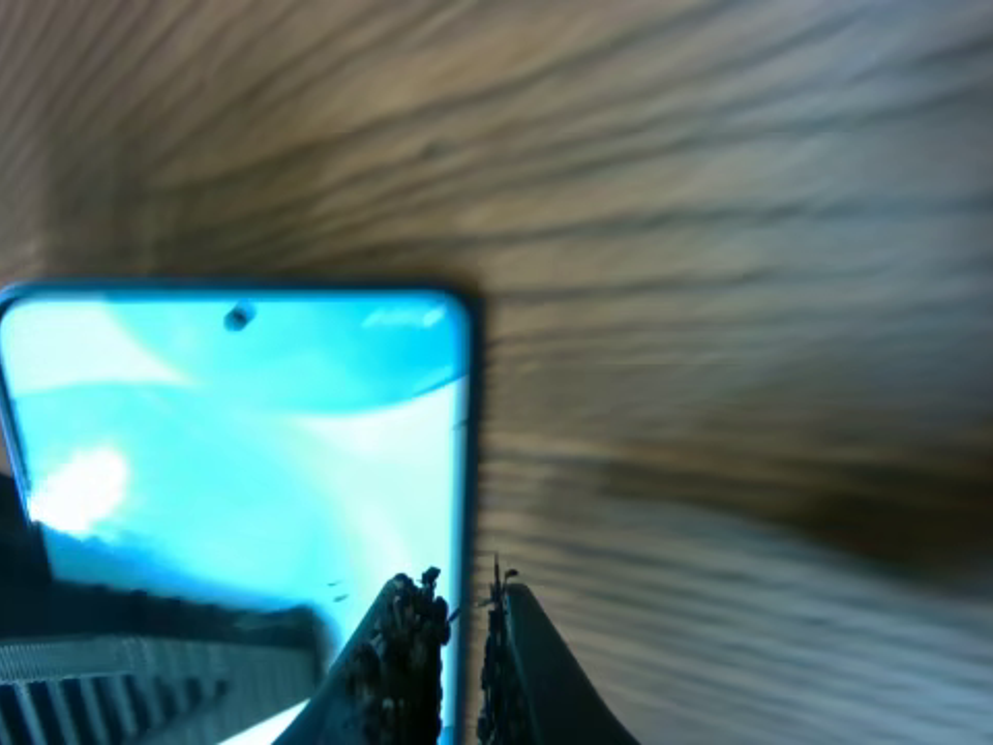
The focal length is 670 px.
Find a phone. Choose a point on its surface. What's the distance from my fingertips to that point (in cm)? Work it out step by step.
Where the fingertips would meet: at (470, 616), depth ≈ 9.5 cm
Phone: at (236, 416), depth ≈ 10.7 cm
Ahead = object depth - fingertip depth = 10.7 - 9.5 = 1.2 cm
Right of the fingertips ≈ -3.7 cm
Down from the fingertips ≈ -2.7 cm
Straight-line distance = √(ahead² + right² + down²) = √(1.2² + (-3.7)² + (-2.7)²) = 4.7 cm
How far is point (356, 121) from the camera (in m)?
0.124
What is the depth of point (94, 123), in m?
0.184
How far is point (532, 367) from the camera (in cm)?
11.5
